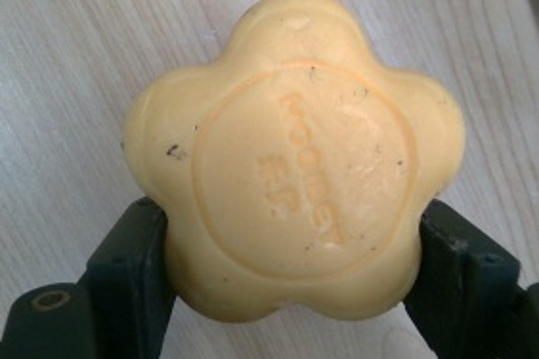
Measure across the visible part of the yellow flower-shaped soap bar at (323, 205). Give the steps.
True size ≈ 5.4 cm
Endpoints: (213, 64), (397, 301)
Apparent size = √((397 - 213)² + (301 - 64)²) = 300 px
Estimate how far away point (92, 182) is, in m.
0.117
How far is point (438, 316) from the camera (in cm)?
7.8
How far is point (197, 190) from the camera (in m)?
0.068
